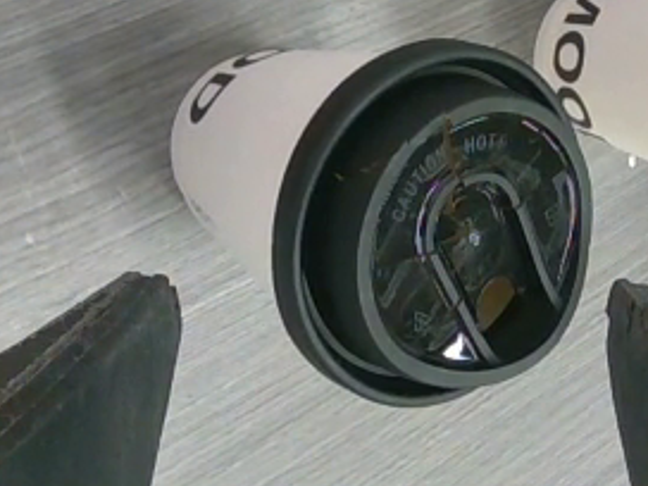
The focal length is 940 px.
Give me the range from the camera to pixel (396, 308). I need it in millimetres. Format: JSON

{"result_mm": 208}

Give me the range from the camera to pixel (20, 134). I need it in millimetres. Format: JSON

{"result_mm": 280}

Give me the range from the camera to pixel (125, 251). I need it in millimetres. Format: JSON

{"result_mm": 306}

Give me the range from the camera to pixel (165, 389). I need it in millimetres. Format: JSON

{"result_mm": 150}

Give me the range from the camera to pixel (298, 310). I need it in millimetres. Format: JSON

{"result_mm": 207}

Give me the range from the camera to pixel (41, 382). I need it in millimetres. Format: JSON

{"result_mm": 102}

At what distance from the camera does pixel (241, 434) appear (millimetres)? Format: JSON

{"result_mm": 348}

